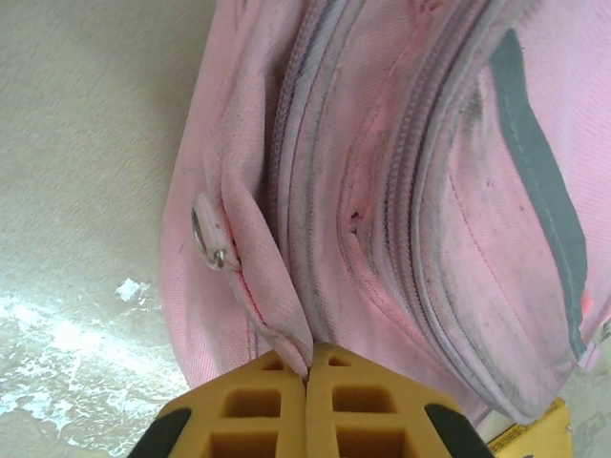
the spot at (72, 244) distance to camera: 5.7 in
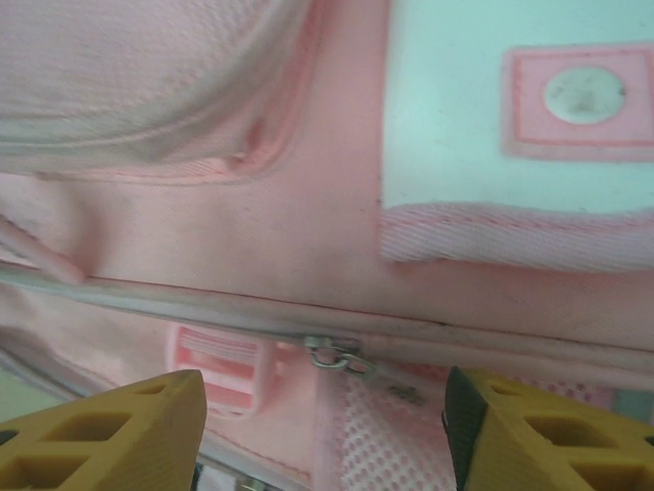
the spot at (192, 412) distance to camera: 3.4 in
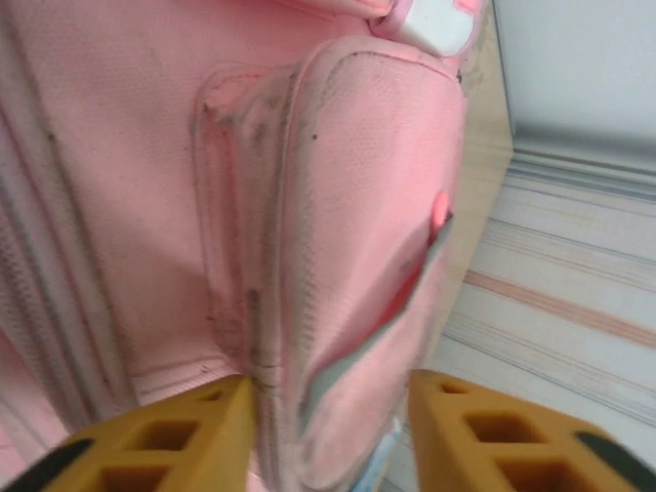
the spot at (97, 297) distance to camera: 3.7 in
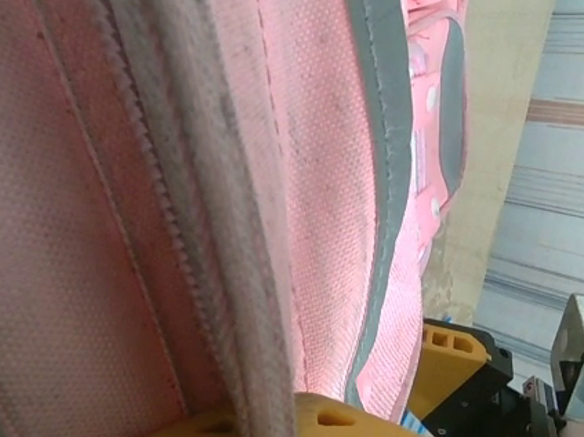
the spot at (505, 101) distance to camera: 22.5 in
